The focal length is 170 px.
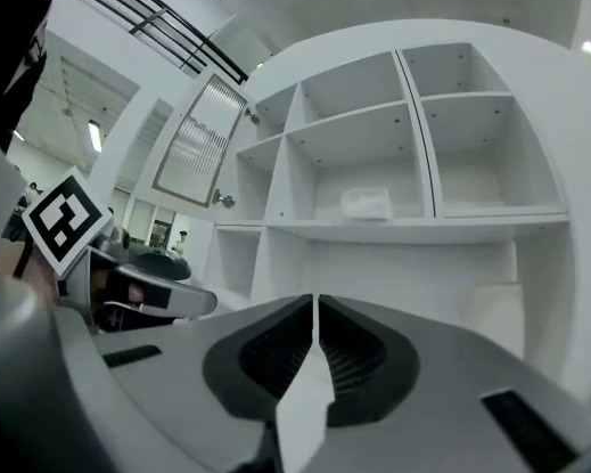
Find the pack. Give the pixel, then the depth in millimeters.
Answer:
(367, 203), 311 millimeters

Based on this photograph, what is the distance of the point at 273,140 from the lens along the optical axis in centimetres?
57.5

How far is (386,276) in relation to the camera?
1.622 feet

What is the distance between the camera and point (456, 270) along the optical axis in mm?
374

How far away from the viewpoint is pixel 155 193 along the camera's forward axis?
1.540ft

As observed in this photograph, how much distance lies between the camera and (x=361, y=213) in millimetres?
317

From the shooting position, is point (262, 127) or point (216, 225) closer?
point (216, 225)

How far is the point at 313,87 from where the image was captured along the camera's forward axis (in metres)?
0.587

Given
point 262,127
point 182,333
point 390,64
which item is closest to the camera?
point 182,333

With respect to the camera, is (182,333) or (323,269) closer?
(182,333)

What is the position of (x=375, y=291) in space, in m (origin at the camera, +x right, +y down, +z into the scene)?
(0.249, 0.179, 0.507)

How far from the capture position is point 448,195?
1.325ft

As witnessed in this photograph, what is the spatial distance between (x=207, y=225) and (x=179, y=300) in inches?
54.05

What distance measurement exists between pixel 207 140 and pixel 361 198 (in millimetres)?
630

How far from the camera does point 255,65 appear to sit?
2.685 metres

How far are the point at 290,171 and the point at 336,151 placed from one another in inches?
7.43

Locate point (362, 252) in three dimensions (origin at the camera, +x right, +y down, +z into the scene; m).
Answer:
(0.224, 0.057, 0.552)

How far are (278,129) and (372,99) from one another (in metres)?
0.552
